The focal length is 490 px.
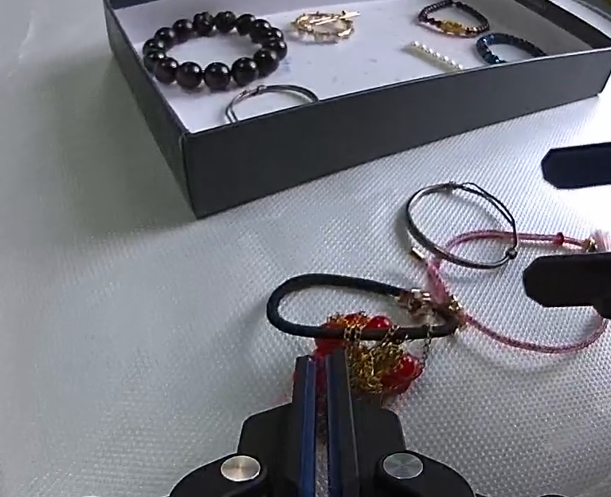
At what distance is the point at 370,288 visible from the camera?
171mm

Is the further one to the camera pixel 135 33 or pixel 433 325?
pixel 135 33

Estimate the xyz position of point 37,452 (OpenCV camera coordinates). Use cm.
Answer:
(-8.2, 6.2, 12.4)

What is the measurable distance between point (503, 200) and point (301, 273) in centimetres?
10.1

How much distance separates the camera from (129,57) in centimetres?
20.6

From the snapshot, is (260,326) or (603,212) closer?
(260,326)

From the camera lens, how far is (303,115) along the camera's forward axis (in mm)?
173

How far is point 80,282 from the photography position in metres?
0.17

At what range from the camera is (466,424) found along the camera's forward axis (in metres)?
0.14

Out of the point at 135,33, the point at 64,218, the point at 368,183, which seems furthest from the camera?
the point at 135,33

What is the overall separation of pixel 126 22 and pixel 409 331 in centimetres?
24.5

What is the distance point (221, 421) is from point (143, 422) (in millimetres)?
24

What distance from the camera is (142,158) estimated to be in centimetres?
20.9

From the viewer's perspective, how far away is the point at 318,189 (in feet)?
0.67

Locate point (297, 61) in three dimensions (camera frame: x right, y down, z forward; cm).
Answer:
(-0.5, -10.7, 26.7)

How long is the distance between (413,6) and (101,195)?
0.914 ft

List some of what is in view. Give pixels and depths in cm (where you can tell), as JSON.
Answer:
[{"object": "dark open box", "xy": [376, 125], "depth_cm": 19.8}, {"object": "black bead bracelet", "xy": [215, 51]}, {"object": "thin dark bangle", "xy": [460, 226]}, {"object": "pink cord bracelet", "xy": [522, 305]}]

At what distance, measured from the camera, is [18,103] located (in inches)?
9.38
